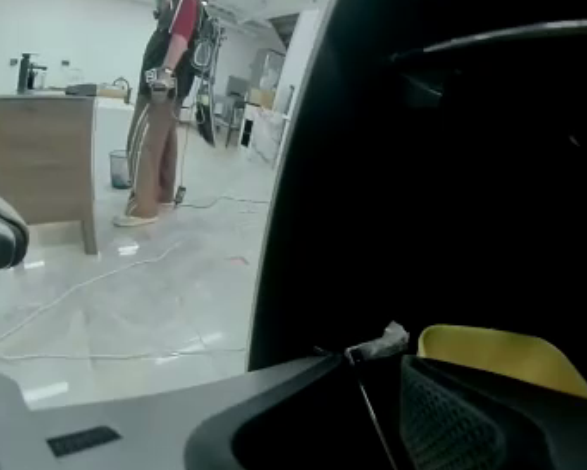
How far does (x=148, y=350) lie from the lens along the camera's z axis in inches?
36.11

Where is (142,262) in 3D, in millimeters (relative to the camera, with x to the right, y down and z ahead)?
(-803, 140, 1364)

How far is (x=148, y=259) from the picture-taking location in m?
1.40

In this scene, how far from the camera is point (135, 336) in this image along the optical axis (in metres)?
0.96

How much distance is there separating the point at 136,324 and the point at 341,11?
120.8cm

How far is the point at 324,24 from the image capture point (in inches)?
4.35

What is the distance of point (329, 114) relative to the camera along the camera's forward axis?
12.6 cm

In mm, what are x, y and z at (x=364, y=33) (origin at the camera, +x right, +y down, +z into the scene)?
(29, -101, 108)

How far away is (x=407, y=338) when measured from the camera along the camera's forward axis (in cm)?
20.1

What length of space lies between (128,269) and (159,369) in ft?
2.05

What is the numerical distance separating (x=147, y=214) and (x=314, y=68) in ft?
6.08

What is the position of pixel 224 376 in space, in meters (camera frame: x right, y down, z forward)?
(-0.263, 0.492, 0.890)

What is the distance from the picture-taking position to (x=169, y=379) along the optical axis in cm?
83.3

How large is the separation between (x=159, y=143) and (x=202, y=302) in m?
0.98

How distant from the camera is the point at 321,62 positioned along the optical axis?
115mm

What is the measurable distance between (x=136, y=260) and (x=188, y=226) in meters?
0.50

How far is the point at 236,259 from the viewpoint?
1.58 meters
